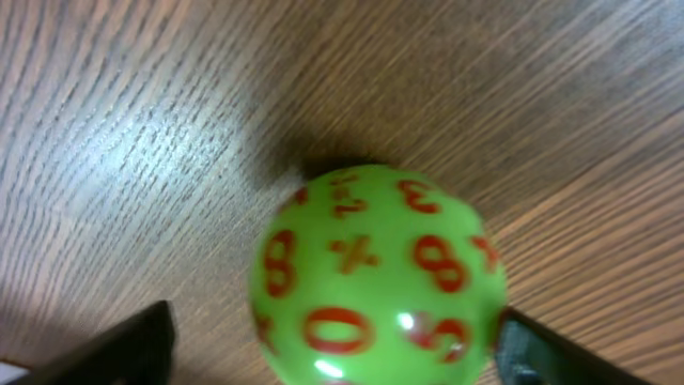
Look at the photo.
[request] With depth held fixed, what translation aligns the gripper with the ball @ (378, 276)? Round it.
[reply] In the wrist camera view, aligning the jaws with the ball @ (378, 276) takes a move of 1 centimetre to the right and 3 centimetres up.
